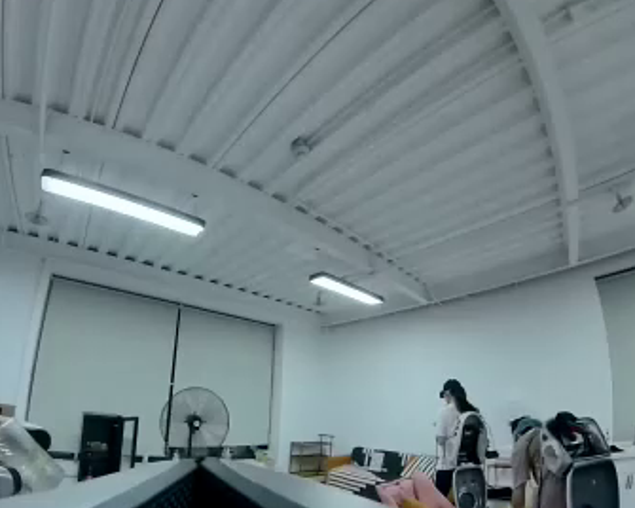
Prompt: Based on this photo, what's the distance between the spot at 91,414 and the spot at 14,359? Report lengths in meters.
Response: 1.22

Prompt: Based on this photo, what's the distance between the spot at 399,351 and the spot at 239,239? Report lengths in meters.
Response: 3.07

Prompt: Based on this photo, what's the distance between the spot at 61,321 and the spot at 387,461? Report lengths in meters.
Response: 4.99

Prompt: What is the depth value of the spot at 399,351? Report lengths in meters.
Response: 4.52

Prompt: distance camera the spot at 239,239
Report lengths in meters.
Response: 3.03

